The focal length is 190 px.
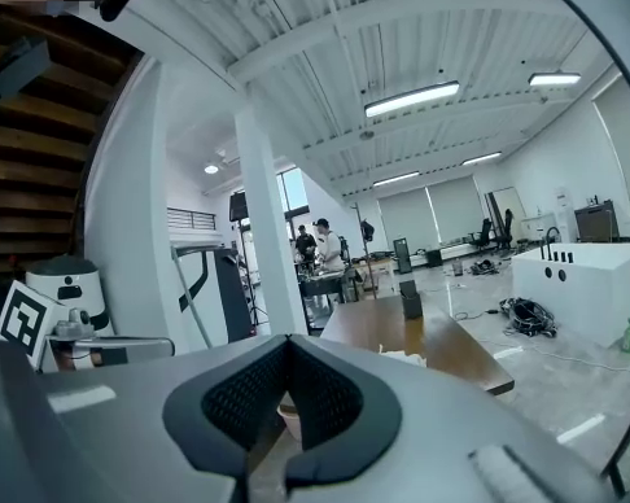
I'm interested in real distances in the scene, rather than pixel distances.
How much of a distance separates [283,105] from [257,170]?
3.738 ft

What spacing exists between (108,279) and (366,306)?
188.5 cm

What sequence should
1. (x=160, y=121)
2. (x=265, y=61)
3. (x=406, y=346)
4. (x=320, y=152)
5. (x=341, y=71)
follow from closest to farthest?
(x=406, y=346), (x=160, y=121), (x=265, y=61), (x=341, y=71), (x=320, y=152)

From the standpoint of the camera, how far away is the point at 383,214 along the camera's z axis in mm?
5232

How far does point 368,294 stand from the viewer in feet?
13.562

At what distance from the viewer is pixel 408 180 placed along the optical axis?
4799 mm

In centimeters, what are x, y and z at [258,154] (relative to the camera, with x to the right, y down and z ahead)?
(-46.4, -81.9, 149.2)

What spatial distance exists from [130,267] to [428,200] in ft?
18.974

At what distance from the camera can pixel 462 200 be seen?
4.335 m

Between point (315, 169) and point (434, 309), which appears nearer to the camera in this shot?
point (434, 309)

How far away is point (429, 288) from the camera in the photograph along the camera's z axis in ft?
11.588

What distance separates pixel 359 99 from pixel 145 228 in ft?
8.049

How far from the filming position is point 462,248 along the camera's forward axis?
4.561 metres

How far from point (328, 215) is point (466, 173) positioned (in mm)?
3862

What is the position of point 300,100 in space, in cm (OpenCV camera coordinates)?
(-13.1, -176.6, 192.3)

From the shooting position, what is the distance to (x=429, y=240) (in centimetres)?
488.5

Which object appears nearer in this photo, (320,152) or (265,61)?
(265,61)

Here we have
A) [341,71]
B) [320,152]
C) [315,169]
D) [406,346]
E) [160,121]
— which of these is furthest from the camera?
[315,169]

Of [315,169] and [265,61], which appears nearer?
[265,61]

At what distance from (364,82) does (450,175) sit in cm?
378.8

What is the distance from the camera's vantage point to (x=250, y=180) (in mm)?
1524

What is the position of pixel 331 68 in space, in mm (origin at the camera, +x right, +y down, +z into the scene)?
(223, -1843, 1526)

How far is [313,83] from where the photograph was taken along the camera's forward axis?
1.697 m
